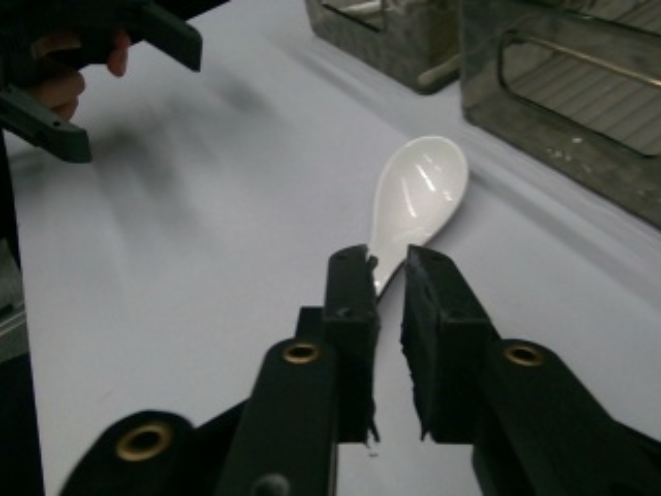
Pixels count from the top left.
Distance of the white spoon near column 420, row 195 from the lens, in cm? approximately 21.0 centimetres
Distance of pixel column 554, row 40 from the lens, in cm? approximately 17.4 centimetres
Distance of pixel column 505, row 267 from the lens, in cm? approximately 19.0 centimetres
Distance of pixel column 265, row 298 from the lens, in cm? approximately 21.3 centimetres
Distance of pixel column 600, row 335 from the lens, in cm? approximately 16.2 centimetres
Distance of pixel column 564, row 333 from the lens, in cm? approximately 16.6 centimetres
